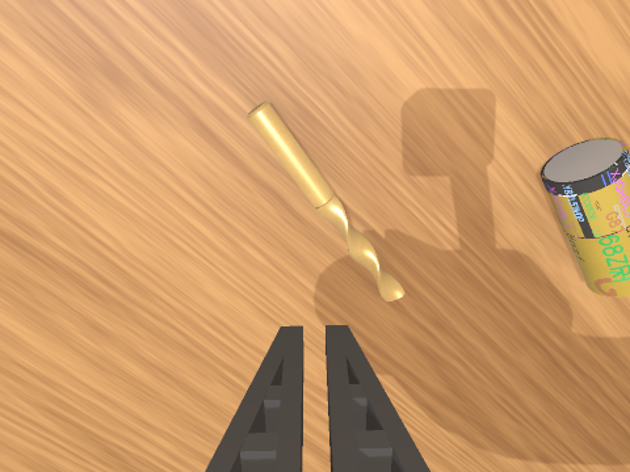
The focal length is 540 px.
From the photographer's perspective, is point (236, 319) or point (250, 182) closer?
point (250, 182)

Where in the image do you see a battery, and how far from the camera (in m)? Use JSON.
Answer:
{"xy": [605, 216], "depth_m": 0.210}

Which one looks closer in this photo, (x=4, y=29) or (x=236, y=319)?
(x=4, y=29)

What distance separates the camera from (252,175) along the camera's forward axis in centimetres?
22.7

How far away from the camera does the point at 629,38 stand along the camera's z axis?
215 mm

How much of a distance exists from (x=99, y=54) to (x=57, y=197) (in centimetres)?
6.2

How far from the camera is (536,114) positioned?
0.737 ft

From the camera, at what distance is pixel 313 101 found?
0.216m

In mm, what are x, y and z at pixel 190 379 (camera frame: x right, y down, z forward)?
(-61, 71, 267)

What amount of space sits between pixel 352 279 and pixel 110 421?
14.3 centimetres

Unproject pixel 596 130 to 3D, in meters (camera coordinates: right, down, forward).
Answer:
(0.120, -0.045, 0.229)

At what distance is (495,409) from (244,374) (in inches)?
5.35

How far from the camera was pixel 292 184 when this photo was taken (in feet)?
0.754

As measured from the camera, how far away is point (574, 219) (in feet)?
0.714

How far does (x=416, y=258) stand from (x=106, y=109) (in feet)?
0.480

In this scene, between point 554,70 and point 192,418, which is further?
point 192,418

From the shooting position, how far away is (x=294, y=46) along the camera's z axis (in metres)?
0.207

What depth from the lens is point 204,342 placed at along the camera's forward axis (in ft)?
0.850
